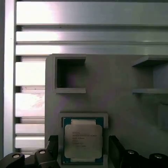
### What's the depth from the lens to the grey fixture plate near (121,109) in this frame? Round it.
17 centimetres

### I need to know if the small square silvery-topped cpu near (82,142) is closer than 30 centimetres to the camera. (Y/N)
Y

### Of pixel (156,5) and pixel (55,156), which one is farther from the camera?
pixel (156,5)

